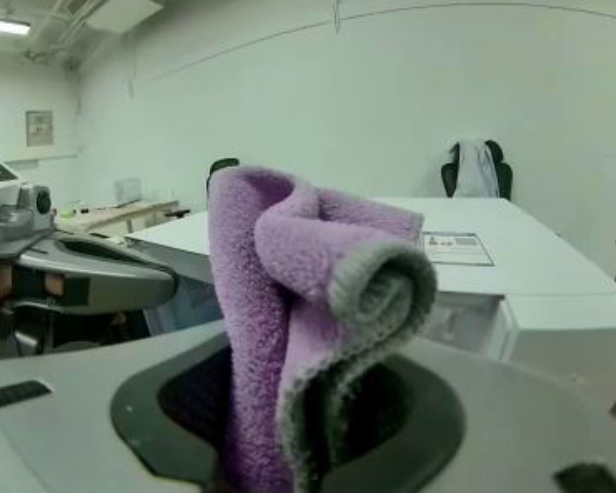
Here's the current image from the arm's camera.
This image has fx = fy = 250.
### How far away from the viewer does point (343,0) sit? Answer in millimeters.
roughly 1375 millimeters

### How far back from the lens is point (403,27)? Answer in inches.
roughly 52.5 inches

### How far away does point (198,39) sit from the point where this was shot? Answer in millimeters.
roughly 1849 millimeters

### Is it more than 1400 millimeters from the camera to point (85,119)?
yes

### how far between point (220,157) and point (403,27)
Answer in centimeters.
roughly 190.1 centimeters

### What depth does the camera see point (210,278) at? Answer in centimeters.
roughly 21.6 centimeters

